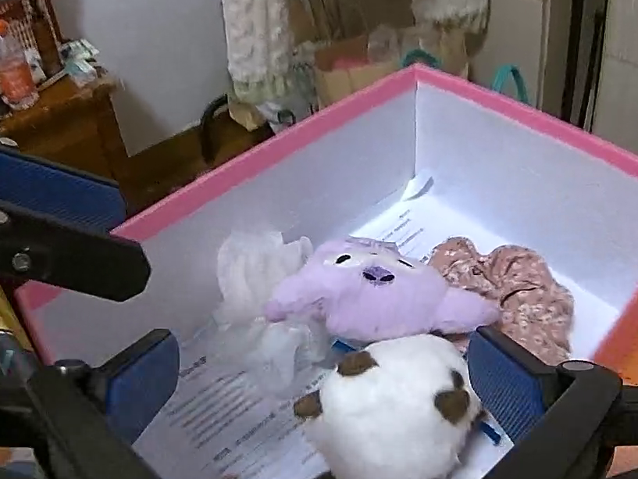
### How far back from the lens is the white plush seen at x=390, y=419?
9.0 in

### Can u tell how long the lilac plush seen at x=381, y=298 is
3.7 in

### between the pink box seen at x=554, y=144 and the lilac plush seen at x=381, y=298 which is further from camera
The pink box

